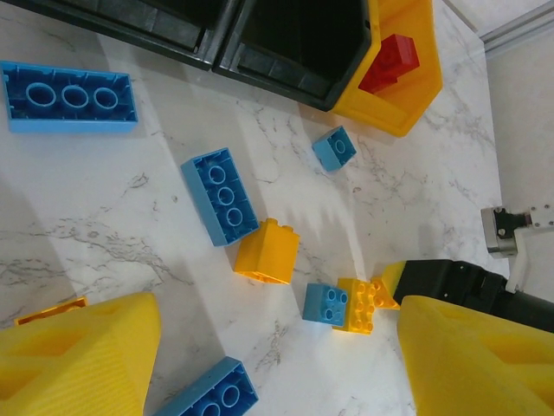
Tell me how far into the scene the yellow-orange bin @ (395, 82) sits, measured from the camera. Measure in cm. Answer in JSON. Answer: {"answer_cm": 38.6}
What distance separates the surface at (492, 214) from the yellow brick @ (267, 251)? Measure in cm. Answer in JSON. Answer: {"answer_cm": 20.6}
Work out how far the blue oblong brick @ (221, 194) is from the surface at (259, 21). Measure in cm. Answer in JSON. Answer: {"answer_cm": 17.5}
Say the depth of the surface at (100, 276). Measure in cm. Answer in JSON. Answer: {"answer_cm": 20.3}
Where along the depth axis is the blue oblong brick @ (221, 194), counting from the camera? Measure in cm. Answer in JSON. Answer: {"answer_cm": 24.7}
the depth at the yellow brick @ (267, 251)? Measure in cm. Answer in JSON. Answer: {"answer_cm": 24.2}
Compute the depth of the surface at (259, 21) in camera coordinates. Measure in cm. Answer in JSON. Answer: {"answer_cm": 30.9}
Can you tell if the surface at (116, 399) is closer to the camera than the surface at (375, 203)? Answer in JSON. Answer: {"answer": true}
